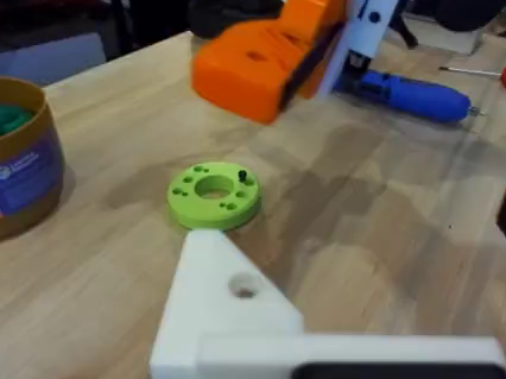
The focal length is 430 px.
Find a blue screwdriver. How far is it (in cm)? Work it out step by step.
Pixel: (417, 96)
Edges: (356, 81), (471, 112)
Size in pixels = √((471 − 356)² + (112 − 81)²) = 119 px
Physical size ≈ 15.8 cm
Depth = focal length × physical size ÷ size in pixels = 430 × 15.8 ÷ 119 = 57.1 cm
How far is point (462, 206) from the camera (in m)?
0.447
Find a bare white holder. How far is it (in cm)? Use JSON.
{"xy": [227, 310], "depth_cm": 12.6}
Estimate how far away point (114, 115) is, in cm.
55.6
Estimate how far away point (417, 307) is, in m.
0.345
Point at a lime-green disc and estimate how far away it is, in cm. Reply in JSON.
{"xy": [212, 194], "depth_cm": 44.0}
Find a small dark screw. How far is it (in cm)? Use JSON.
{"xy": [242, 176], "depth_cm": 42.4}
